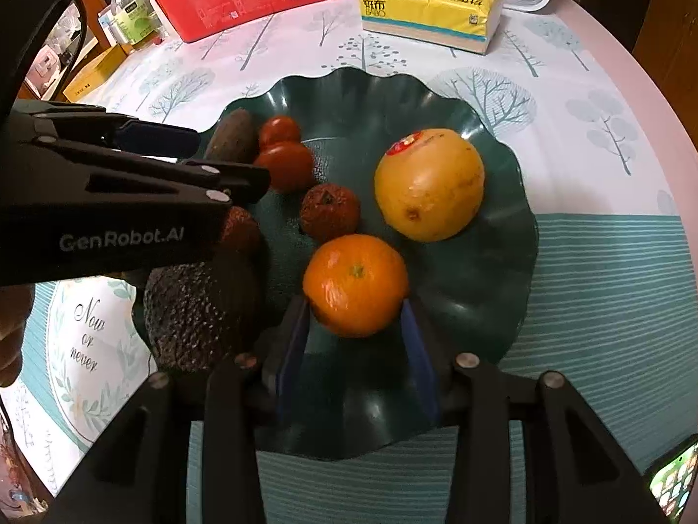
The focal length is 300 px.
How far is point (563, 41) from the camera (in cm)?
23.7
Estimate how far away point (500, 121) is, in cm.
19.2
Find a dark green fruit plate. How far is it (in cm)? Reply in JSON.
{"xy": [510, 182], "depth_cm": 13.9}
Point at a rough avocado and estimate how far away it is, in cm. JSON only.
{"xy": [190, 320], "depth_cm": 10.6}
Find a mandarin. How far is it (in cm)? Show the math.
Pixel: (356, 285)
Endpoints: (312, 308), (403, 260)
Size in the image = √((403 - 312)² + (308 - 260)²) = 103 px
Physical size ≈ 3.9 cm
Distance = focal length · physical size / size in the image = 300 · 3.9 / 103 = 11.4 cm
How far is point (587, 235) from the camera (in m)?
0.143
